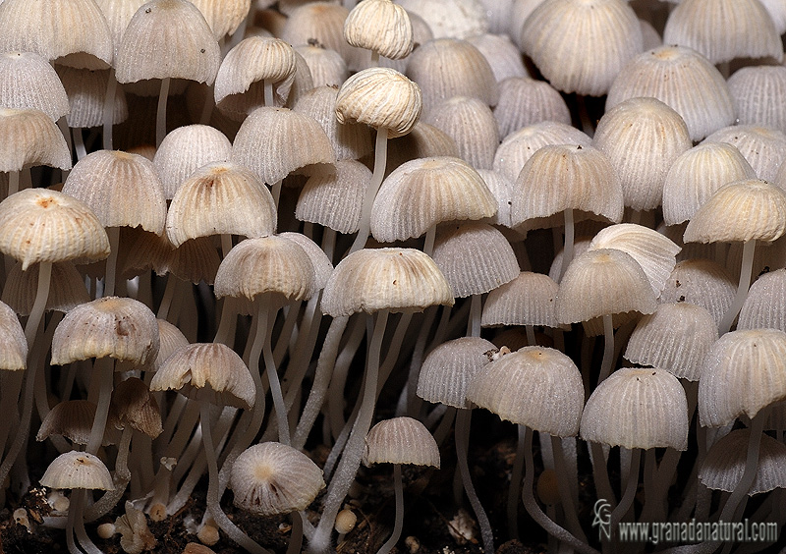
- Checking: how far is the pale mushroom stalk at (320, 380) from the ribbed mushroom cap at (385, 283)? Reply in plain English.
- A straight line from the pale mushroom stalk at (320, 380) to the ribbed mushroom cap at (385, 283) would be 2.4 centimeters long.
- How much distance separates the camera from the pale mushroom stalk at (320, 380)? Reply in plain English.
- The depth at the pale mushroom stalk at (320, 380) is 14.1 centimeters.
